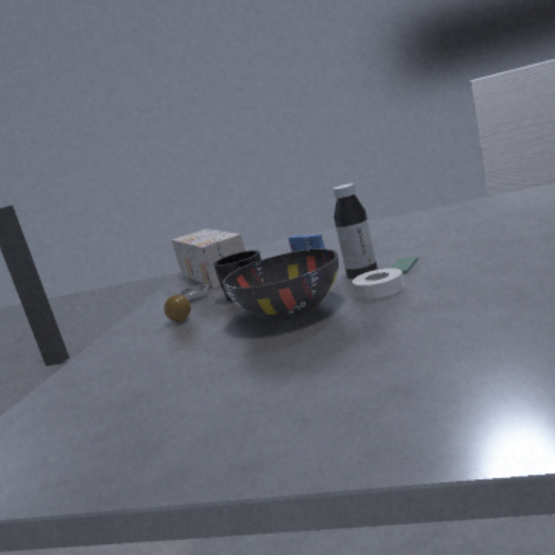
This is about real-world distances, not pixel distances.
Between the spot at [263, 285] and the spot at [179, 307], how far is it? 19.6 cm
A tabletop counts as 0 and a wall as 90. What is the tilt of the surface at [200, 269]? 89°
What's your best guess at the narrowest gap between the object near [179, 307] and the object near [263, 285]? 9.2 cm
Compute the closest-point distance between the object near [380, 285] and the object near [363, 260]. 4.5 cm
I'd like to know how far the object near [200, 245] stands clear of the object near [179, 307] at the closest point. 13.5 cm
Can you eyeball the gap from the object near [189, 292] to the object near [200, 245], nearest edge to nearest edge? 1.6 cm
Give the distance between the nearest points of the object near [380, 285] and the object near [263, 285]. 2.4 cm
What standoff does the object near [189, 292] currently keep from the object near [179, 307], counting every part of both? 7.2 cm
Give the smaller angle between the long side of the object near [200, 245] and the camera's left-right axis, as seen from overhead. 64°
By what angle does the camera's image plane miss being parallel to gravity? 14°
